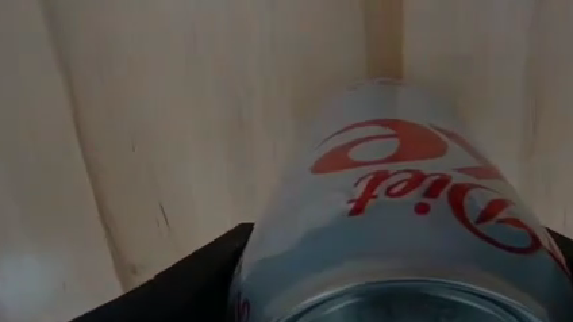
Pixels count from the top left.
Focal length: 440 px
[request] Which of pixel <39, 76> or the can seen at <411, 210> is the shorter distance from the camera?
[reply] can seen at <411, 210>
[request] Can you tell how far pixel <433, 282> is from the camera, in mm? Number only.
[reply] 56
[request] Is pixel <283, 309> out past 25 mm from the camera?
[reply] Yes
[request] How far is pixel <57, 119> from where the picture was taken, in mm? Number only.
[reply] 198
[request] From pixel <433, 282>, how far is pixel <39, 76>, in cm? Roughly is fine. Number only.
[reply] 19
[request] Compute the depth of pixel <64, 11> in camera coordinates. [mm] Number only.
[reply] 181
